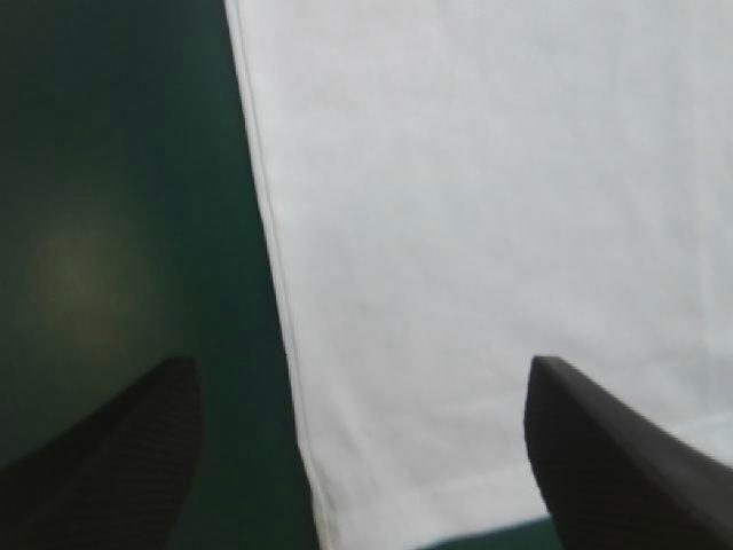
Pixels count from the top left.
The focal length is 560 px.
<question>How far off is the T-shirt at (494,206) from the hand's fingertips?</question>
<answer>The fingertips are 113mm from the T-shirt at (494,206).</answer>
